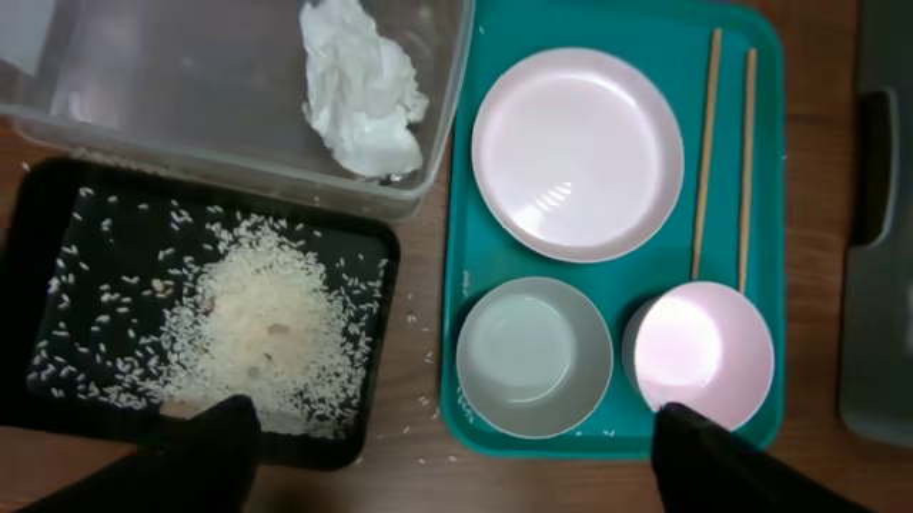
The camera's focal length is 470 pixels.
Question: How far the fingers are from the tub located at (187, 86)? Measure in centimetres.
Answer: 39.3 centimetres

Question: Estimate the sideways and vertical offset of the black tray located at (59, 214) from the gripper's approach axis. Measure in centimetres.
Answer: Left: 30.3 centimetres, down: 5.1 centimetres

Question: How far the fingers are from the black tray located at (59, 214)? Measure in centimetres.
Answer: 39.9 centimetres

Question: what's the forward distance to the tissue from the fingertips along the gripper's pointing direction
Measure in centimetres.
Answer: 28.3 centimetres

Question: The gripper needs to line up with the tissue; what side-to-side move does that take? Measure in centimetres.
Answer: Left: 6.9 centimetres

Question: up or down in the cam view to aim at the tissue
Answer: Up

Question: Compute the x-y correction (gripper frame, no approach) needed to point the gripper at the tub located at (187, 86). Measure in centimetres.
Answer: Left: 21.9 centimetres, up: 3.4 centimetres

